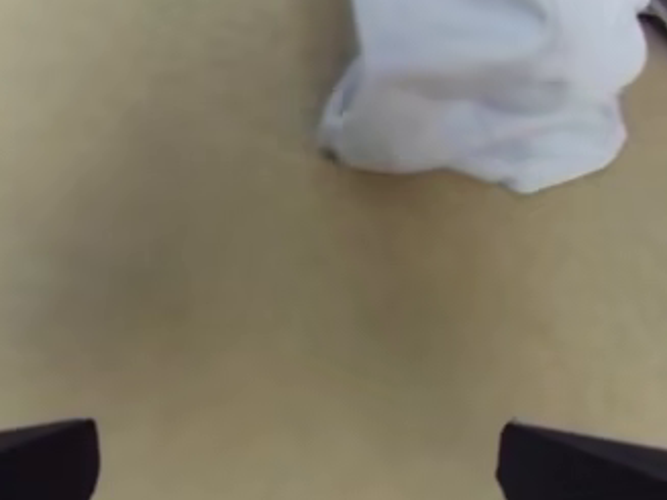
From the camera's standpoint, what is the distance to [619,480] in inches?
2.95

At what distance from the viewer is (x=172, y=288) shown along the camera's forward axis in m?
0.187

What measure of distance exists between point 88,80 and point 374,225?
103 millimetres

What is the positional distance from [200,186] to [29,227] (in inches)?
2.04

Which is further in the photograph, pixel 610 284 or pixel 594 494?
pixel 610 284

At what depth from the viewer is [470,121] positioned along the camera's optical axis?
0.215 meters

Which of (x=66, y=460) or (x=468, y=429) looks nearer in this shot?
(x=66, y=460)

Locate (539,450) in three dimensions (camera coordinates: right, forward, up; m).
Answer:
(0.030, 0.096, -0.029)

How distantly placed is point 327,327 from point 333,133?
6.3cm

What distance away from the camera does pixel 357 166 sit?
22.2 cm

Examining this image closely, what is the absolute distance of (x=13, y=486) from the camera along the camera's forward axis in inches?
3.00

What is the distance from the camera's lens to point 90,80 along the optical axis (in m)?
0.216

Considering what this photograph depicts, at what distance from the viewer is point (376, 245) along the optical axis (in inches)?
8.33

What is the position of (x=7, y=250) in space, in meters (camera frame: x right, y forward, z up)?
(-0.089, 0.179, 0.000)

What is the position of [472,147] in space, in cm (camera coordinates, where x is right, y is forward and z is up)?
(4.5, 22.4, 3.3)

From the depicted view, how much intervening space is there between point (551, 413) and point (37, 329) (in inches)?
5.76

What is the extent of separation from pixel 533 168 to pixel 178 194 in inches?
4.73

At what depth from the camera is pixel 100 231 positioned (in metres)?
0.189

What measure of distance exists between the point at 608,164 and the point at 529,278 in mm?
74

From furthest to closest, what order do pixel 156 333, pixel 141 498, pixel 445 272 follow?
pixel 445 272, pixel 156 333, pixel 141 498

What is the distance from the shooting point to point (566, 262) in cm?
23.0

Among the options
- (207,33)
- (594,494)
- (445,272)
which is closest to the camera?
(594,494)

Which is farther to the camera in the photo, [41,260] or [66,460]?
[41,260]
